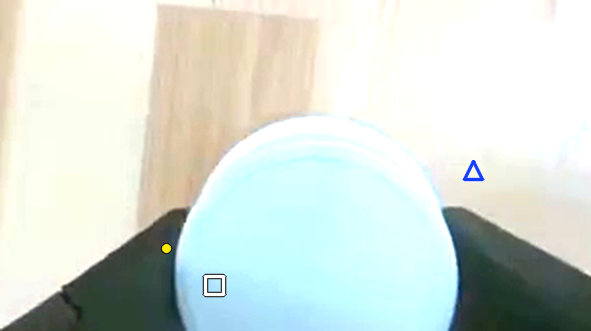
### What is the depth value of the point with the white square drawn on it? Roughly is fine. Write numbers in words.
Eighty-four millimetres

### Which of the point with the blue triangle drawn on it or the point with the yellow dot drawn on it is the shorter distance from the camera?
The point with the yellow dot drawn on it

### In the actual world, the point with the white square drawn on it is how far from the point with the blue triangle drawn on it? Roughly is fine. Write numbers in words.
Eighty-five millimetres

